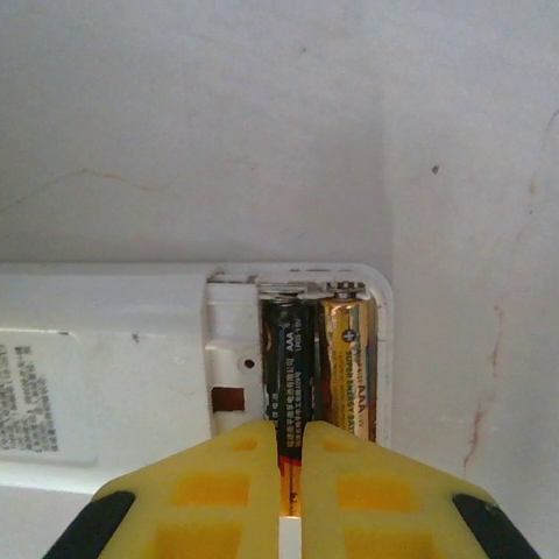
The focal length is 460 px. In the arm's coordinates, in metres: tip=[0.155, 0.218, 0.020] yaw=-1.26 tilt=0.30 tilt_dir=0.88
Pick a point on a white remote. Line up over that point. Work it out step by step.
White remote: pixel (91, 373)
Where the gripper would land: (301, 415)
Offset right in the image: about -0.040 m
Offset up in the image: about 0.015 m
Image right, in the arm's axes = (cos(yaw), sin(yaw)) = (cos(-1.26), sin(-1.26)) = (0.306, -0.952)
Image up, in the arm's axes = (-sin(yaw), cos(yaw)) = (0.952, 0.306)
Move = offset right * image right + offset up * image up = -0.040 * (0.306, -0.952) + 0.015 * (0.952, 0.306) = (0.002, 0.043) m
New position = tip + move = (0.155, 0.218) + (0.002, 0.043) = (0.157, 0.261) m
Length of the move = sqrt(0.002^2 + 0.043^2) = 0.043 m
Lined up before the move (within 0.02 m)? 0.043 >= 0.02, so no
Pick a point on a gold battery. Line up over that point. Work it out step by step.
Gold battery: pixel (347, 367)
Where the gripper would land: (301, 415)
Offset right in the image: about 0.011 m
Offset up in the image: about 0.018 m
Image right, in the arm's axes = (cos(yaw), sin(yaw)) = (cos(-1.26), sin(-1.26)) = (0.306, -0.952)
Image up, in the arm's axes = (-sin(yaw), cos(yaw)) = (0.952, 0.306)
Move = offset right * image right + offset up * image up = 0.011 * (0.306, -0.952) + 0.018 * (0.952, 0.306) = (0.021, -0.005) m
New position = tip + move = (0.155, 0.218) + (0.021, -0.005) = (0.176, 0.213) m
Length of the move = sqrt(0.021^2 + (-0.005)^2) = 0.022 m
Lined up before the move (within 0.02 m)? 0.022 >= 0.02, so no
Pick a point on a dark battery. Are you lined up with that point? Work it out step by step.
Dark battery: pixel (289, 349)
Where the gripper would land: (301, 415)
Offset right in the image: about -0.001 m
Offset up in the image: about 0.021 m
Image right, in the arm's axes = (cos(yaw), sin(yaw)) = (cos(-1.26), sin(-1.26)) = (0.306, -0.952)
Image up, in the arm's axes = (-sin(yaw), cos(yaw)) = (0.952, 0.306)
Move = offset right * image right + offset up * image up = -0.001 * (0.306, -0.952) + 0.021 * (0.952, 0.306) = (0.020, 0.007) m
New position = tip + move = (0.155, 0.218) + (0.020, 0.007) = (0.175, 0.225) m
Length of the move = sqrt(0.020^2 + 0.007^2) = 0.021 m
Lined up (within 0.02 m)? 0.021 >= 0.02, so no
